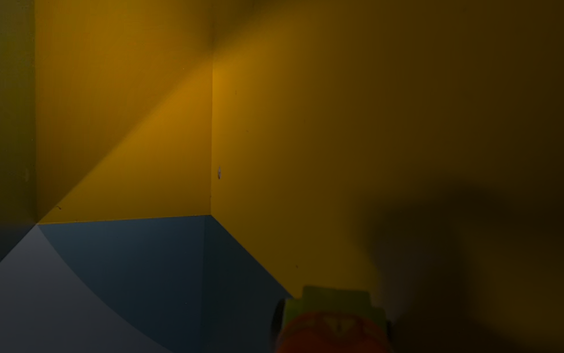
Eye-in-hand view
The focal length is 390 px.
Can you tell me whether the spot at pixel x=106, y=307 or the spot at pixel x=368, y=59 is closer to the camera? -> The spot at pixel x=368, y=59
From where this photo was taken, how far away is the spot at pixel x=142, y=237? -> 0.456 m
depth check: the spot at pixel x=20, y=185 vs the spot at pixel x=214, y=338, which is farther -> The spot at pixel x=214, y=338
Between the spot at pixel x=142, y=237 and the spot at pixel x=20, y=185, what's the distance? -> 0.221 m
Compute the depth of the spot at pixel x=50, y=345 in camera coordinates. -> 0.460 m
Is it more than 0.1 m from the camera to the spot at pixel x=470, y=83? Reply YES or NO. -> NO
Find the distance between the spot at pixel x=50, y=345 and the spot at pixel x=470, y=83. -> 0.521 m
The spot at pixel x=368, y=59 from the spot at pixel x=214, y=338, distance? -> 0.348 m
